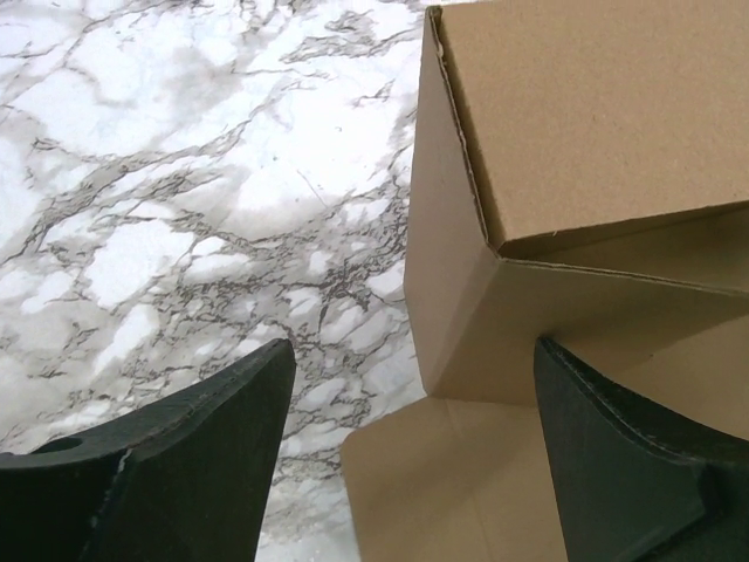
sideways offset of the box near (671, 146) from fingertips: Right by 5.6 centimeters
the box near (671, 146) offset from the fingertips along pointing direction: 0.8 centimeters
